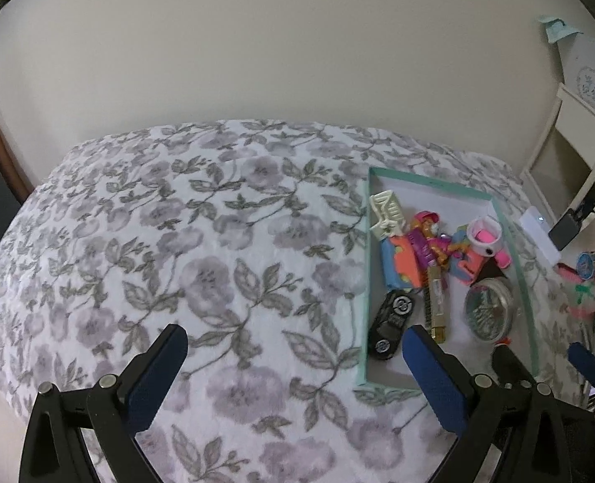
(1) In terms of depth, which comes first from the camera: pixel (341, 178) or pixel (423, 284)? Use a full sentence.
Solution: Between pixel (341, 178) and pixel (423, 284), the one that comes first in depth is pixel (423, 284).
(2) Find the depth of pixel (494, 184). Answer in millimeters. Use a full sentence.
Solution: The distance between the lens and pixel (494, 184) is 396 mm.
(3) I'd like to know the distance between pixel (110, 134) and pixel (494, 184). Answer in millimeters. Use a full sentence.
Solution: The actual distance between pixel (110, 134) and pixel (494, 184) is close to 995 mm.
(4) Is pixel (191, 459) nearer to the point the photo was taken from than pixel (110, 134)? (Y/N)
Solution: Y.
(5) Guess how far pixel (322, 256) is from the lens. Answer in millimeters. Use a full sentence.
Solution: The range from the camera to pixel (322, 256) is 295 mm.
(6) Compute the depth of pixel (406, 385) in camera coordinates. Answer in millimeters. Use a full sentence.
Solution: In this image, the depth of pixel (406, 385) is roughly 202 mm.
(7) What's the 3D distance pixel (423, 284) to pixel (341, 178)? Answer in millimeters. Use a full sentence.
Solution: The distance of pixel (423, 284) from pixel (341, 178) is about 203 mm.
